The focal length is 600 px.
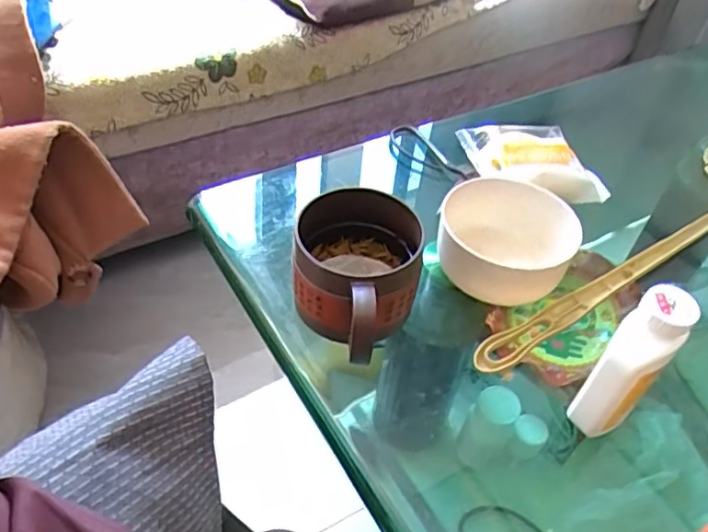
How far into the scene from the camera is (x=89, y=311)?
986 mm

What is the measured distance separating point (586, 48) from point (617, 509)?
1.009 meters

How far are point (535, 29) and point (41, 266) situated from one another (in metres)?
0.996

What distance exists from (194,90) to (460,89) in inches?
22.13

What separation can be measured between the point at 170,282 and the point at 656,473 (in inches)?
30.77

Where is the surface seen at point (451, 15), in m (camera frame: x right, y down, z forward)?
(0.171, -0.443, 1.063)

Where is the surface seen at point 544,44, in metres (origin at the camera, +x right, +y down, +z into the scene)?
(0.391, -0.453, 1.233)

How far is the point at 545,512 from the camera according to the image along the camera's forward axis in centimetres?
66.5

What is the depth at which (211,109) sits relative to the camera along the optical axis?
0.907 metres

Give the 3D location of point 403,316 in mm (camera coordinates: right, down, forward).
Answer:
(37, 38, 452)

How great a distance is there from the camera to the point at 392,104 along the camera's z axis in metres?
1.125

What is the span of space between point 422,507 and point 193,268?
1.926 feet

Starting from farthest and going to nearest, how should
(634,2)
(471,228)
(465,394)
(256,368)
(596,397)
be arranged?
(634,2) > (256,368) > (465,394) > (471,228) > (596,397)

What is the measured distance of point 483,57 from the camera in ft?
3.811

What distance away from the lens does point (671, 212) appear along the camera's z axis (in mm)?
760

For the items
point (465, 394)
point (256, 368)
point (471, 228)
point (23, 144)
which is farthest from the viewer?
point (256, 368)

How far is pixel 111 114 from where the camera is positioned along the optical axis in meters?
0.803

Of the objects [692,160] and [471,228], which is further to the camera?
[692,160]

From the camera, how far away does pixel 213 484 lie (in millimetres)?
406

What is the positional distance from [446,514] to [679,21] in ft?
3.813

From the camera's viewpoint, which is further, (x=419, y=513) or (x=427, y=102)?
(x=427, y=102)

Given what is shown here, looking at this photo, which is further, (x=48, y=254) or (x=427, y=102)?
(x=427, y=102)

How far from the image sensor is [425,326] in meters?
0.556
